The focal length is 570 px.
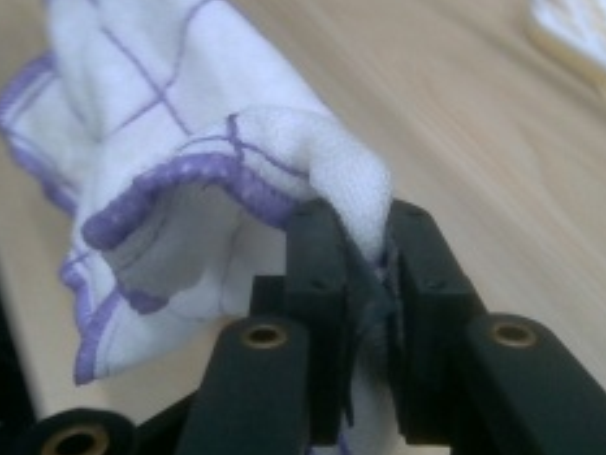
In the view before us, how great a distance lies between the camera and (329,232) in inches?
3.80

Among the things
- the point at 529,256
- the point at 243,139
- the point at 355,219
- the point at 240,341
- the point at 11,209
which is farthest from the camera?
the point at 11,209

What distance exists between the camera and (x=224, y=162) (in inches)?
5.19

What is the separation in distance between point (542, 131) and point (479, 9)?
104mm

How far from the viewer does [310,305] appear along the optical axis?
0.256 ft

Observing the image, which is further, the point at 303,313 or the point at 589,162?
the point at 589,162

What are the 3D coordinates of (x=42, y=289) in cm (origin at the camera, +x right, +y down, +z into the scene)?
(-13.2, 3.2, 28.9)

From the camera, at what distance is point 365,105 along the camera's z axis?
31.8cm

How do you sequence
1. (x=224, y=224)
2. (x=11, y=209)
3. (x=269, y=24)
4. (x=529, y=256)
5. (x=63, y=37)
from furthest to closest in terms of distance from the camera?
(x=269, y=24) → (x=11, y=209) → (x=529, y=256) → (x=63, y=37) → (x=224, y=224)

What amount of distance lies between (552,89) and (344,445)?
266 mm

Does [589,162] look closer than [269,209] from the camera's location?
No

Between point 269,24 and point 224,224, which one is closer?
point 224,224

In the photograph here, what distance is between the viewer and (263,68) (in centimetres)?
16.1

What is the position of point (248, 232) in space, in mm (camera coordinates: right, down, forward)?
(-16, 1, 166)

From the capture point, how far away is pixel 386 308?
0.092 meters

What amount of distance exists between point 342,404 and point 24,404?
1.049ft

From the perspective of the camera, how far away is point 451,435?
0.262 ft

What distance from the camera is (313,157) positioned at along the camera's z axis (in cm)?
13.0

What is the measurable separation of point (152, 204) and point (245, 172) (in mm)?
28

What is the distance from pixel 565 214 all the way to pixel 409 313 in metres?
0.210

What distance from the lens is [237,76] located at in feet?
0.530

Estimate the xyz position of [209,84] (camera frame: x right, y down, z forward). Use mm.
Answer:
(-28, -43, 167)

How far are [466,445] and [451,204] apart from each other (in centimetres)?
21.0
